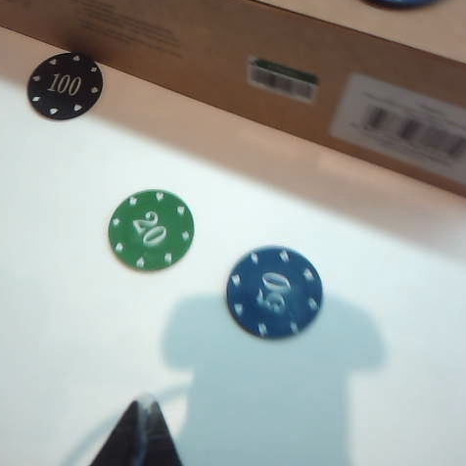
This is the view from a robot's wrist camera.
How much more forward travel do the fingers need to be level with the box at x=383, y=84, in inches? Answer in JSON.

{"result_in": 3.7}

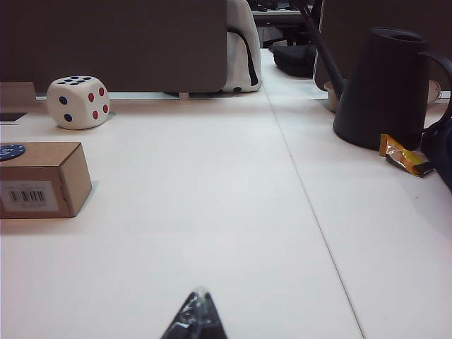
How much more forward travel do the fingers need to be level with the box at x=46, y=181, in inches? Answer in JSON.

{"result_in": 8.7}

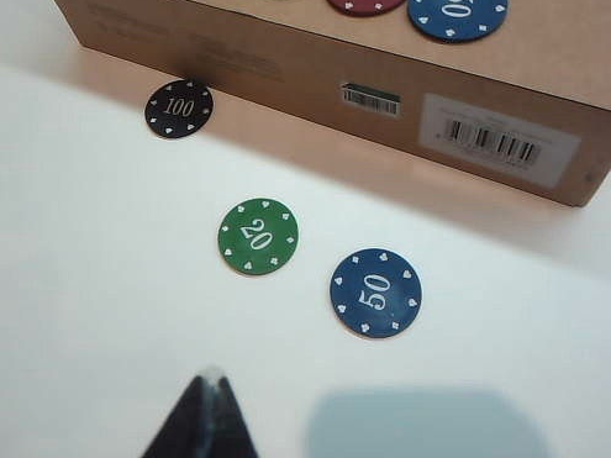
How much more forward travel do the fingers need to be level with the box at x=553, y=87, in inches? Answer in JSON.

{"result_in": 5.0}

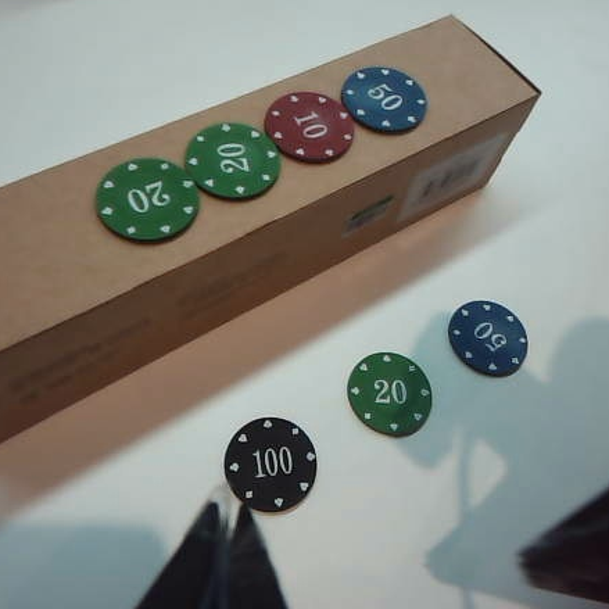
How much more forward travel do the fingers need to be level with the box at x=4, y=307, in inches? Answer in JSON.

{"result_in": 4.6}

